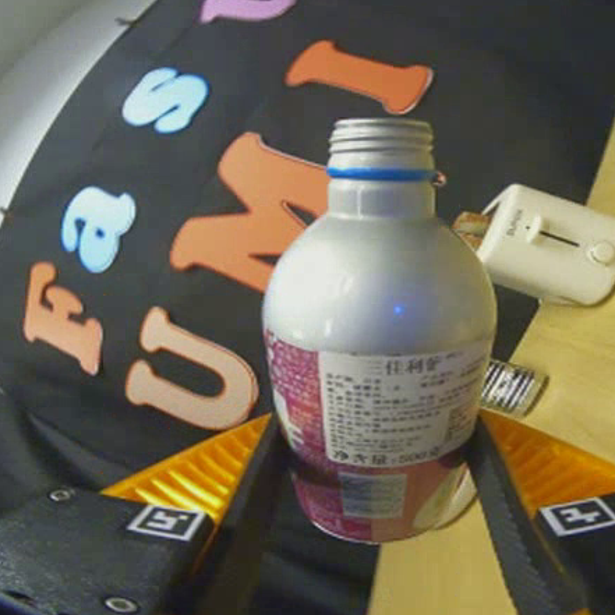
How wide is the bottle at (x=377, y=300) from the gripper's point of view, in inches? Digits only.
2.2
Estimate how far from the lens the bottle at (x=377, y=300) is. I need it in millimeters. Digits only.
97
